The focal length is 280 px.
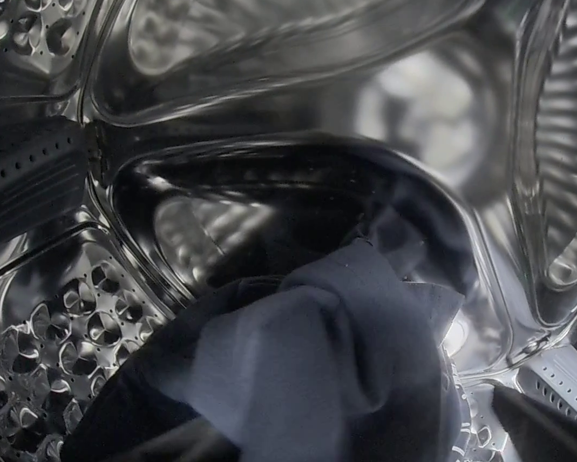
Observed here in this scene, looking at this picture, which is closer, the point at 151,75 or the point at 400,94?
the point at 400,94

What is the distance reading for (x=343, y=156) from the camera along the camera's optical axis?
163 millimetres

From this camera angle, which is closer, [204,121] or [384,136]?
[384,136]

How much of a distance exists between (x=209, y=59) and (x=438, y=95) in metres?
0.15

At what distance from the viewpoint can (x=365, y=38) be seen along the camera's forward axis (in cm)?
13.6

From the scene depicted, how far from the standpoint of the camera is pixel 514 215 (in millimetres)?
151

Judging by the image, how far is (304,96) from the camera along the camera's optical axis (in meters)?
0.16

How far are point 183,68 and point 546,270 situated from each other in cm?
33.1

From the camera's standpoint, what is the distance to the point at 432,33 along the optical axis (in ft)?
0.40

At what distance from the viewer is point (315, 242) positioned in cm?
20.6

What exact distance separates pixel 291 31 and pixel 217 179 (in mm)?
108

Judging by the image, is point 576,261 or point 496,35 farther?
point 576,261

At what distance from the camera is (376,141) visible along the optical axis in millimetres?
155

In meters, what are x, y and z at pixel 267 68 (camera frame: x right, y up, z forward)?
(-0.017, 0.097, 0.161)

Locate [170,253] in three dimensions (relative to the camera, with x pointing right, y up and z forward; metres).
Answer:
(-0.098, -0.018, 0.234)

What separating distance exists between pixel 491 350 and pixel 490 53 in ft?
0.84

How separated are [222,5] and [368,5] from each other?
0.328 ft

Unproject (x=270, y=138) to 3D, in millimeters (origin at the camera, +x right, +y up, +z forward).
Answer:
(-13, 57, 175)

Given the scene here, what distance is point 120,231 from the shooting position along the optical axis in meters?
0.23

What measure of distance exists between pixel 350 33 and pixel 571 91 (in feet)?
0.53

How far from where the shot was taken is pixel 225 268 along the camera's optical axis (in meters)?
0.23
